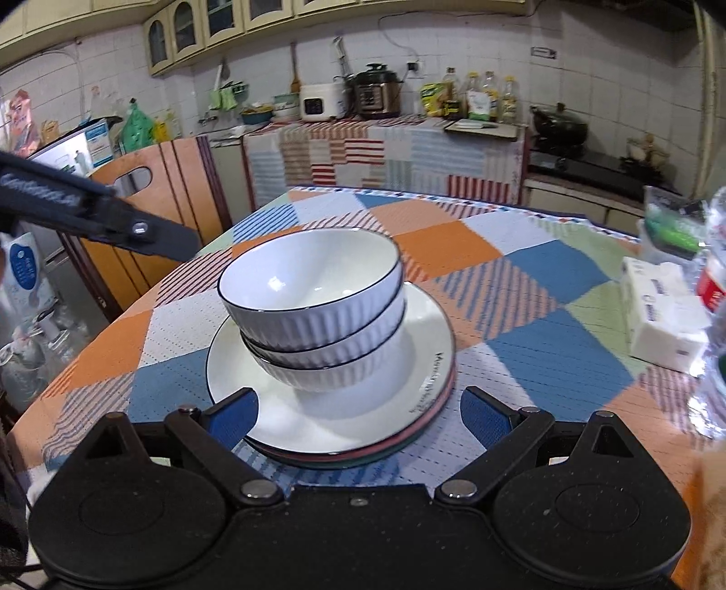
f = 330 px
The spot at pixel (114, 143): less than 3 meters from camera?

yes

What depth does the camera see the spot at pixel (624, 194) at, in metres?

0.896 meters

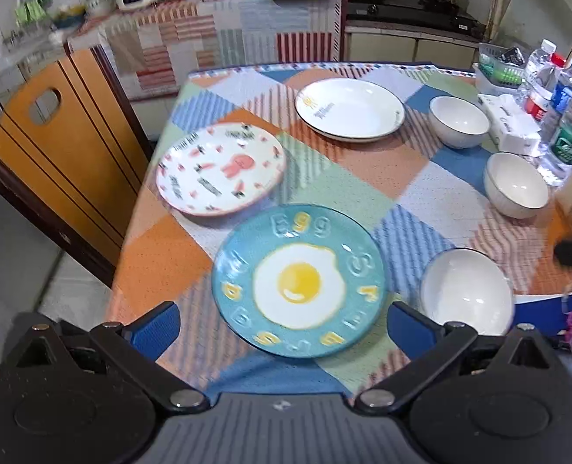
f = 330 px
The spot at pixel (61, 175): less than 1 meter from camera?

yes

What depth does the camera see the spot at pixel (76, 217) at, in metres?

0.535 meters

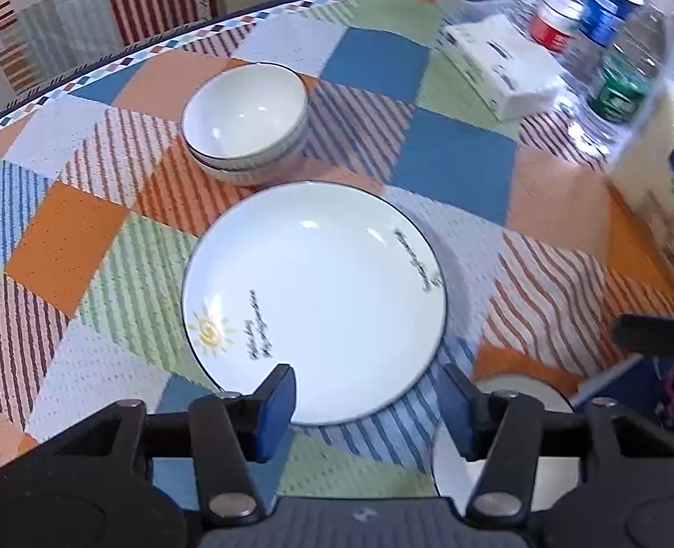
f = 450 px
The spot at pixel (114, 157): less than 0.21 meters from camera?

no

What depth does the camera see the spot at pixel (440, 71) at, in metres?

0.510 meters

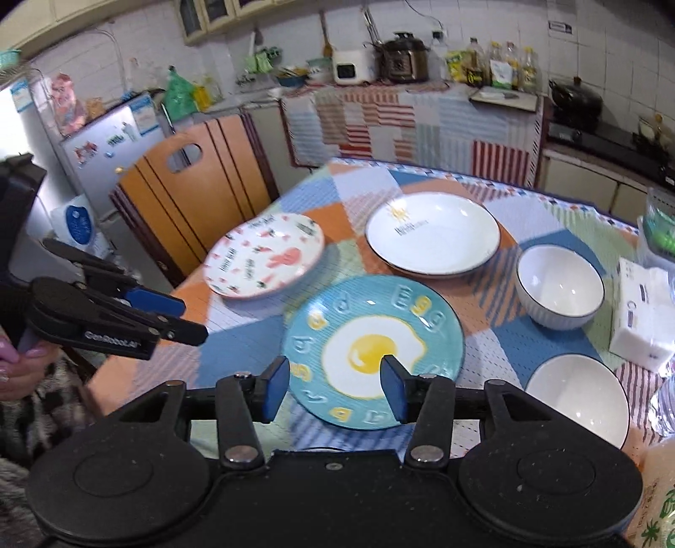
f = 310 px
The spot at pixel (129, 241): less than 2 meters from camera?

yes

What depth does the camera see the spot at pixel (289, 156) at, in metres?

1.760 meters

